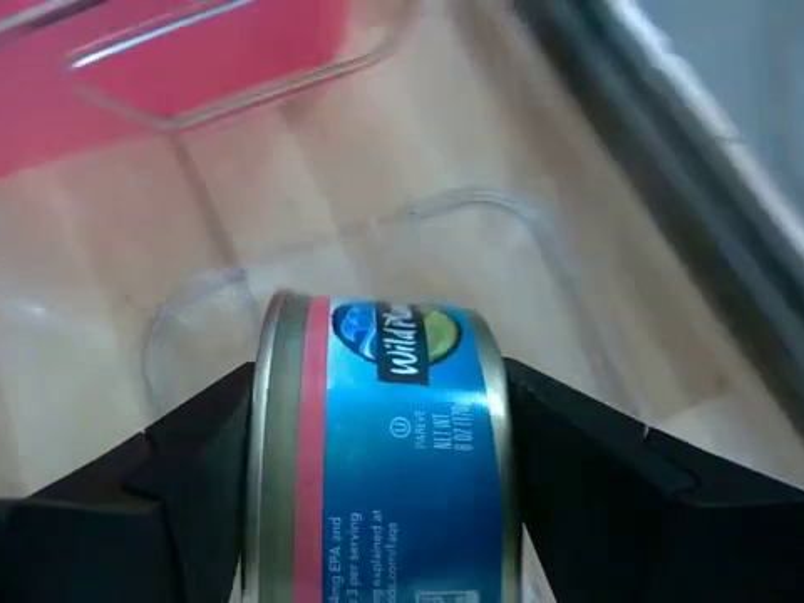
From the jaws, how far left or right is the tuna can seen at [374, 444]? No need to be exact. 5 millimetres to the left
